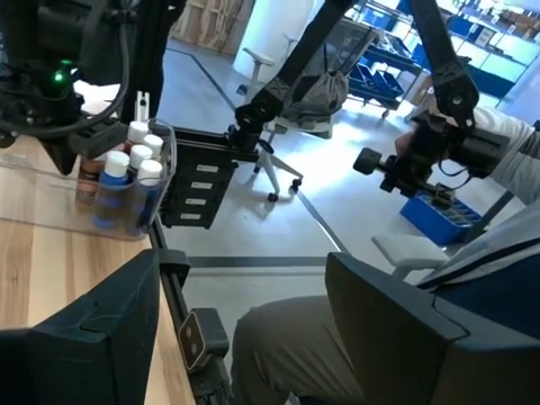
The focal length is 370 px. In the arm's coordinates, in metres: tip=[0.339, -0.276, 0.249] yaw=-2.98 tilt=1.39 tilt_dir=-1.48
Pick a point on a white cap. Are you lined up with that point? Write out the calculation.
White cap: pixel (118, 159)
Where the gripper would land if it went straight down: below the picture
Offset right in the picture ≈ -0.090 m
Offset up in the picture ≈ 0.310 m
Picture right, in the arm's axes = (cos(yaw), sin(yaw)) = (cos(-2.98), sin(-2.98)) = (-0.987, -0.161)
Picture up, in the arm's axes = (-sin(yaw), cos(yaw)) = (0.161, -0.987)
Move = offset right × picture right + offset up × picture up = -0.090 × (-0.987, -0.161) + 0.310 × (0.161, -0.987) = (0.139, -0.291) m
New position = tip + move = (0.339, -0.276) + (0.139, -0.291) = (0.478, -0.567) m
Length of the move = √(0.139² + (-0.291)²) = 0.322 m
Lined up (within 0.02 m)? 0.322 ≥ 0.02, so no
